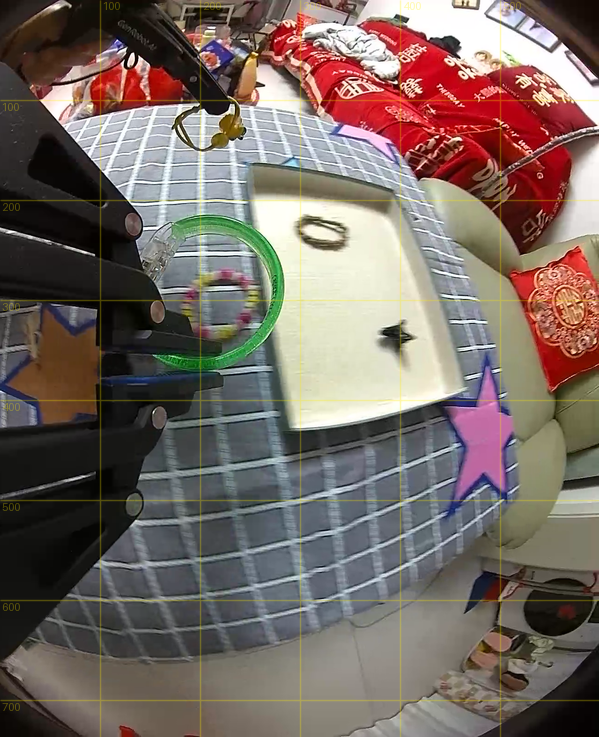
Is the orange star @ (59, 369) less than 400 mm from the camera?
Yes
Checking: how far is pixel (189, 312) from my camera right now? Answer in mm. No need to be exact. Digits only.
238
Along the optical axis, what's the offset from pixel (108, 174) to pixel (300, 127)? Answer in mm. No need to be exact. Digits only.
127
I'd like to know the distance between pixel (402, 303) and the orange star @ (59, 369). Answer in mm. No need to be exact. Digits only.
365
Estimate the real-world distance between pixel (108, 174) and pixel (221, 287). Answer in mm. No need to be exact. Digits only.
236
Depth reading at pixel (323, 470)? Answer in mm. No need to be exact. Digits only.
234
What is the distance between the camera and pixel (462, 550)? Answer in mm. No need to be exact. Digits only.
254
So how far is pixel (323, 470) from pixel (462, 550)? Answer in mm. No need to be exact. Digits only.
252
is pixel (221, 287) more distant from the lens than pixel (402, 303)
No
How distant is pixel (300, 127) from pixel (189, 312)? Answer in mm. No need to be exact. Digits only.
414
